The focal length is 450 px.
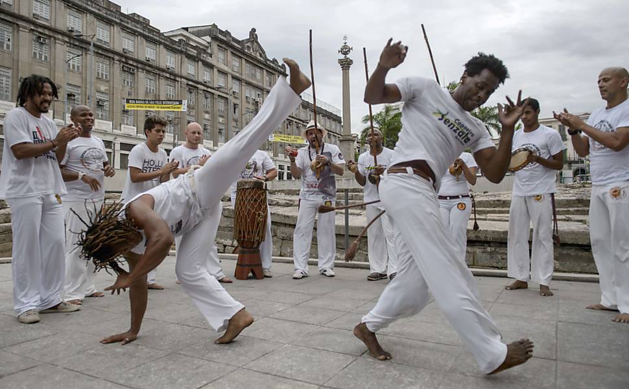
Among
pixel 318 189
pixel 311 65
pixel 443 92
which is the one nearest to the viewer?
pixel 443 92

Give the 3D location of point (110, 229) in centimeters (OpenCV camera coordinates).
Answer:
(-130, 22, 289)

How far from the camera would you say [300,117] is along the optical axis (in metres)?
66.5

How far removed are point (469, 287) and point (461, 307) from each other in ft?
0.71

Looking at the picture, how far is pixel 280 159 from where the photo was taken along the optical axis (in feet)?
199

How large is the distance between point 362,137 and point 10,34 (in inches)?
1110

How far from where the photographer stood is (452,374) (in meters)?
2.66

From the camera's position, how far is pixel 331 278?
6.34m

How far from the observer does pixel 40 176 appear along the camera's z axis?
4.29 metres

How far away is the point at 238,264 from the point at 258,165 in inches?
69.0

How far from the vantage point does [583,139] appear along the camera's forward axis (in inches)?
181

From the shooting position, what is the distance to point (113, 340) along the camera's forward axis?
10.9 feet

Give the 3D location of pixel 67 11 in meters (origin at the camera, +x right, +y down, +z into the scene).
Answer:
(-18.85, -13.95, 34.72)

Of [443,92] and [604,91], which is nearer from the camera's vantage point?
[443,92]

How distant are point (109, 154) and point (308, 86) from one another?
3789 cm

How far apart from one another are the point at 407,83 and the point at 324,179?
3.79 metres

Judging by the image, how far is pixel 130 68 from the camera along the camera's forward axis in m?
39.8

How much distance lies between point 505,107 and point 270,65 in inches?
2354

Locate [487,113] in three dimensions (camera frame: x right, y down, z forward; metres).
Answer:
(13.47, -6.34, 35.41)

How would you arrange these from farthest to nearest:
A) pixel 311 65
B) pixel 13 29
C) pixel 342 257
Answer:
pixel 13 29 > pixel 342 257 > pixel 311 65

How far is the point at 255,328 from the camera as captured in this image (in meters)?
3.69

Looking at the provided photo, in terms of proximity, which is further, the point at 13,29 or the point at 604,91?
the point at 13,29

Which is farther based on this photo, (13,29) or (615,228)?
(13,29)
